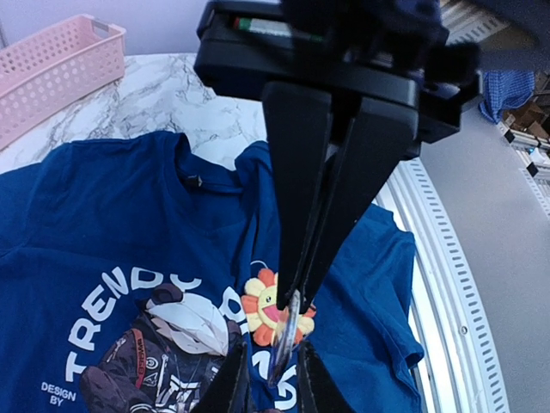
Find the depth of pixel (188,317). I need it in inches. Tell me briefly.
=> Looking through the camera, pixel (188,317) is about 8.3 inches away.
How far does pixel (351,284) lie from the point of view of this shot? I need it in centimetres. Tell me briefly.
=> Pixel (351,284) appears at a camera distance of 26.3 centimetres.
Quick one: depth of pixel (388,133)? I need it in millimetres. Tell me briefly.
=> From the viewpoint of this photo, pixel (388,133) is 79 millimetres away.
